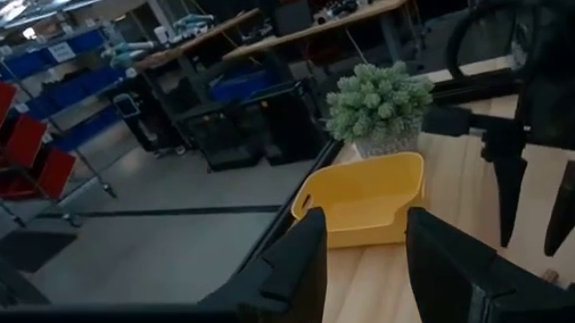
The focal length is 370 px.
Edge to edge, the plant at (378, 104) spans 100 millimetres.
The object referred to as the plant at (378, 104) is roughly 141 millimetres long.
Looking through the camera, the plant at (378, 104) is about 483 millimetres away.
